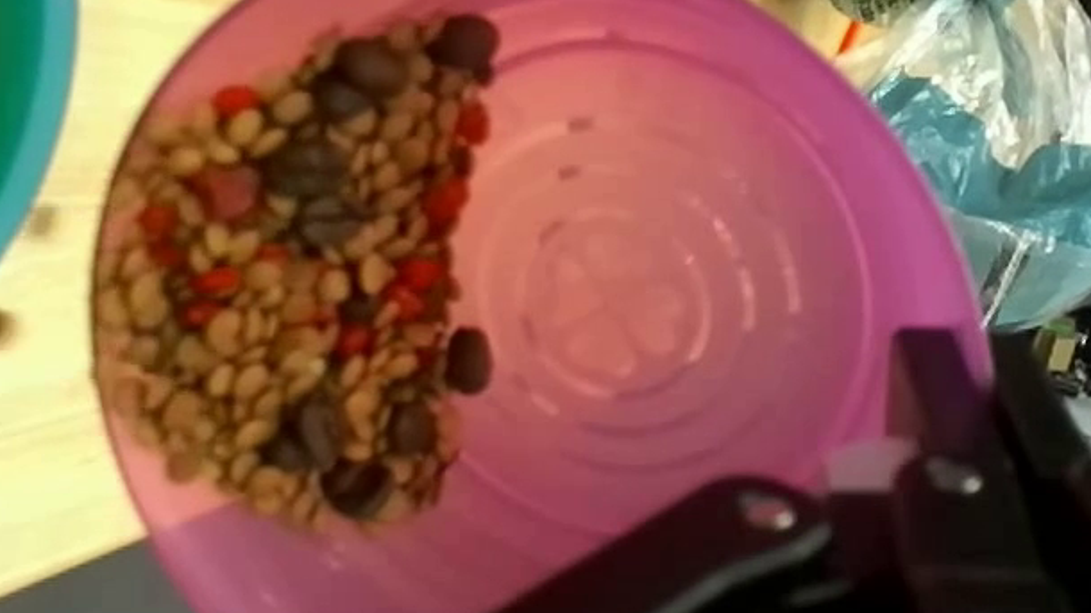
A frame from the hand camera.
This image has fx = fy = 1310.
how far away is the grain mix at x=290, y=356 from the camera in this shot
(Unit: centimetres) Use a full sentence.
The distance between the camera and the grain mix at x=290, y=356 comes out to 17.6 cm.
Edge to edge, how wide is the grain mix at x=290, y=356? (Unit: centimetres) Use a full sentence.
The grain mix at x=290, y=356 is roughly 4.5 cm across.
